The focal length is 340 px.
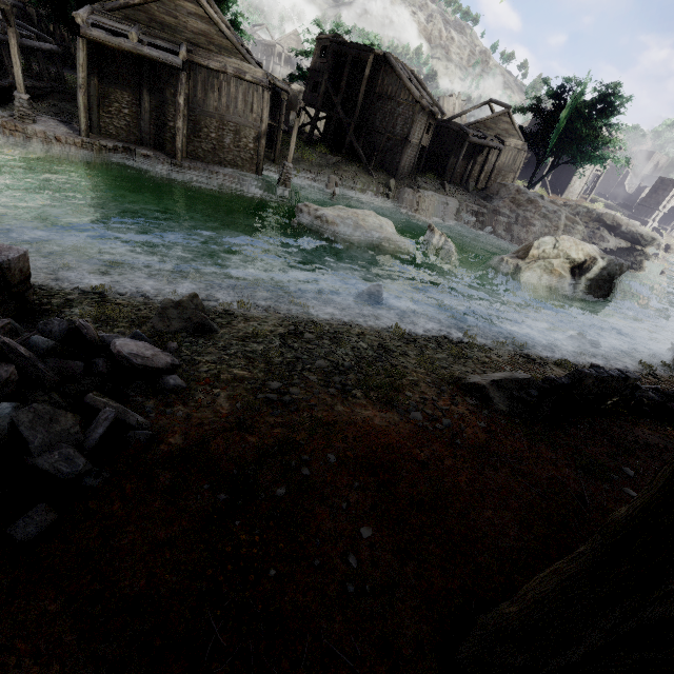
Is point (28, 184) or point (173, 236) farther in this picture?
point (28, 184)

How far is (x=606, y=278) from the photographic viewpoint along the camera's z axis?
65.3 ft

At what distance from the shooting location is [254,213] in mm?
19625

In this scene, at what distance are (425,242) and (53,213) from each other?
60.1 feet

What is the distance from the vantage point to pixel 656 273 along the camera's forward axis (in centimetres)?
3303

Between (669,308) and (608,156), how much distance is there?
25525 millimetres

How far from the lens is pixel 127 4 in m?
17.7

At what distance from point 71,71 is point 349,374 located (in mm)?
54776

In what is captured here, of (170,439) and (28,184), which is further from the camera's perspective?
(28,184)

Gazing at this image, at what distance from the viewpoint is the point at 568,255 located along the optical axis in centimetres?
1844

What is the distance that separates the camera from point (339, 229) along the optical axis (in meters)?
17.0

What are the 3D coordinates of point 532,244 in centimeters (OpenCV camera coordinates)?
(1066, -503, 1839)

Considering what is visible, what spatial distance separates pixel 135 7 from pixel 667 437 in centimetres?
2818

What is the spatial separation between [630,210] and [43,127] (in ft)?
243

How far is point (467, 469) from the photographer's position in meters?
4.17

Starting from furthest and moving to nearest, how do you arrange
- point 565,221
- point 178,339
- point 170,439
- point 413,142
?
point 565,221
point 413,142
point 178,339
point 170,439

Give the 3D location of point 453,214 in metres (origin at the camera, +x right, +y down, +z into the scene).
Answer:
(11.05, -11.65, 32.00)

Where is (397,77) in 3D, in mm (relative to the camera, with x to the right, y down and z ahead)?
(5582, -23928, 31062)

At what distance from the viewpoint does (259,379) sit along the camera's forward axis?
17.6ft

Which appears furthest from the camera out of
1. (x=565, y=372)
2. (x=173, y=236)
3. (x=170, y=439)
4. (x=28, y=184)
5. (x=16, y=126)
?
(x=16, y=126)

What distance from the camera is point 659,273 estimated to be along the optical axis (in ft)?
112

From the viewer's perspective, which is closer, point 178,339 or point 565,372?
point 178,339

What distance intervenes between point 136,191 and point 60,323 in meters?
16.4
